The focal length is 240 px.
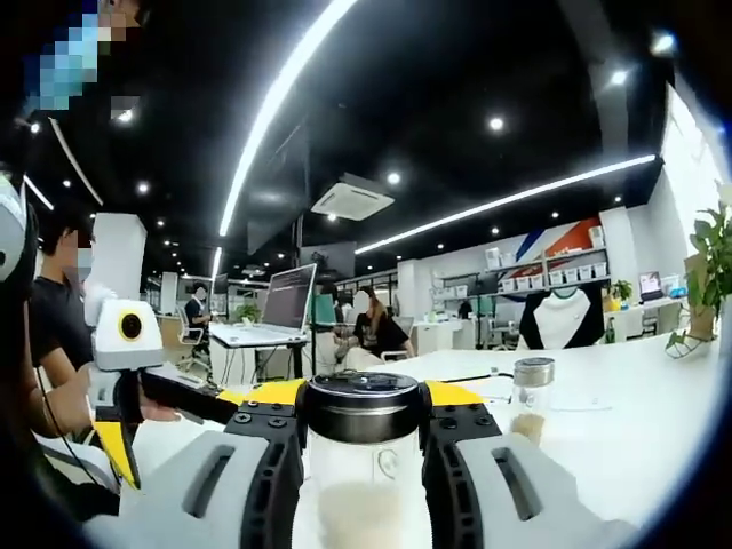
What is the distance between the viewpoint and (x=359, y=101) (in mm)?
2014

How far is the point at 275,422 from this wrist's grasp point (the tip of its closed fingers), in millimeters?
74

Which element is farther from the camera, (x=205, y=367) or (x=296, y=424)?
(x=205, y=367)

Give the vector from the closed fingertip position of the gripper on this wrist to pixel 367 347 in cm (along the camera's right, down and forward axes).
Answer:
(2.6, 65.3, 216.8)

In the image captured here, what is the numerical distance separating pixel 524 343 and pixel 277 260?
17.991 feet

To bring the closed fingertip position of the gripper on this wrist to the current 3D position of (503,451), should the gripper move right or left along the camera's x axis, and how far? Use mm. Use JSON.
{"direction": "right", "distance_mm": 28}

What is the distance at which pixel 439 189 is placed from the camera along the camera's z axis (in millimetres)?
3658

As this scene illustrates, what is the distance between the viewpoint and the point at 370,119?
2.278 metres

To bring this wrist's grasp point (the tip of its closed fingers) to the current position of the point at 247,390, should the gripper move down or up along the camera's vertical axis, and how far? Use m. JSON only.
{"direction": "down", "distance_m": 0.226}

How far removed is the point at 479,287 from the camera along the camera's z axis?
351.6cm

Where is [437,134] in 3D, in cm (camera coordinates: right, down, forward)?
(88.7, -169.4, 246.6)

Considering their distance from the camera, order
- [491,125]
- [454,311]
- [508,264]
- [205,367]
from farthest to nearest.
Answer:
[454,311] → [508,264] → [205,367] → [491,125]

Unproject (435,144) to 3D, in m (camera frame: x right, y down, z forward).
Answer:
(0.902, -1.648, 2.649)

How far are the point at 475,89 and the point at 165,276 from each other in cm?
740.7

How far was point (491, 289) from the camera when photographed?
3352mm

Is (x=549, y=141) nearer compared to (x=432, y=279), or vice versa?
(x=549, y=141)

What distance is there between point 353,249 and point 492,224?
4.091 m

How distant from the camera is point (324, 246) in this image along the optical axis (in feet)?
7.421

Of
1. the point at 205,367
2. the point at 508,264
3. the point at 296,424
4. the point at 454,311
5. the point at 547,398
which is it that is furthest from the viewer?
the point at 454,311

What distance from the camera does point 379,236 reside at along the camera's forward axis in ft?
17.692

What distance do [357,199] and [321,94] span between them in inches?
63.78

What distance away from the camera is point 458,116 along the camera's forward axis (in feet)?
6.967

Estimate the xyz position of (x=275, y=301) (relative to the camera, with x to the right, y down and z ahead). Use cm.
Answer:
(-35.6, 10.7, 92.1)

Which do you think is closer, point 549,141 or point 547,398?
point 547,398

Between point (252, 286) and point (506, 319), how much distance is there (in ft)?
19.390

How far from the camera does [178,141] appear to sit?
1.993 meters

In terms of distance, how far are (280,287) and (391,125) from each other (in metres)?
2.362
